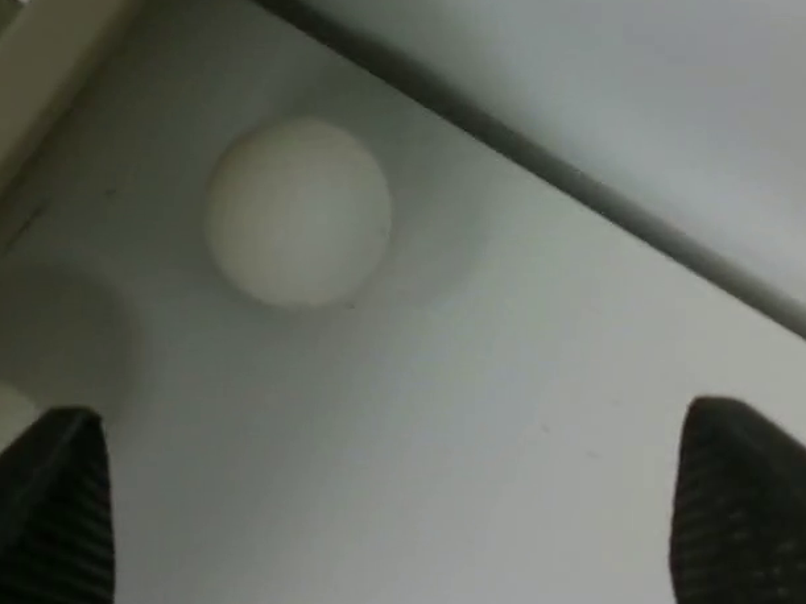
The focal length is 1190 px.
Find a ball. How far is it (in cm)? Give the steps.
Pixel: (297, 210)
Opposite edges: (299, 116), (299, 309)
Size in pixels = 309 - 116 = 193 px
Actual size: about 3.9 cm
Depth = focal length * actual size / size in pixels = 1190 * 3.9 / 193 = 24.0 cm
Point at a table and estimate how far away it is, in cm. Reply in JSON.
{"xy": [574, 338], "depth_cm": 26.8}
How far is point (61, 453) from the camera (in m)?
0.103
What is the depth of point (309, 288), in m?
0.241
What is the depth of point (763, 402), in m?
0.263
